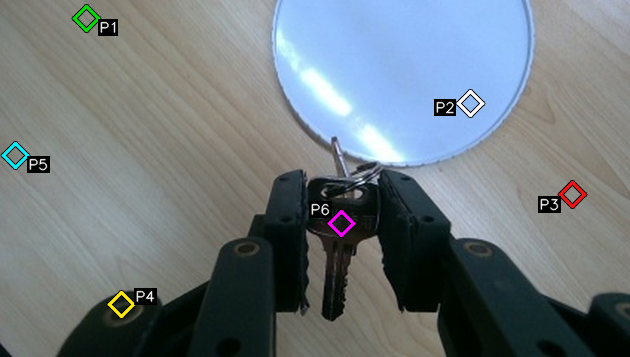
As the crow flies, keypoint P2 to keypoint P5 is 316mm.
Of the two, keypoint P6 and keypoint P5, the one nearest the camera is keypoint P6.
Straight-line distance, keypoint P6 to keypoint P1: 250mm.
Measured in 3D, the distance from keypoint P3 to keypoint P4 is 262mm.
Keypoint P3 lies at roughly 216mm from the camera.
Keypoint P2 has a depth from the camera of 209mm.
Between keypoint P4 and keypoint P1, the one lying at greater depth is keypoint P1.
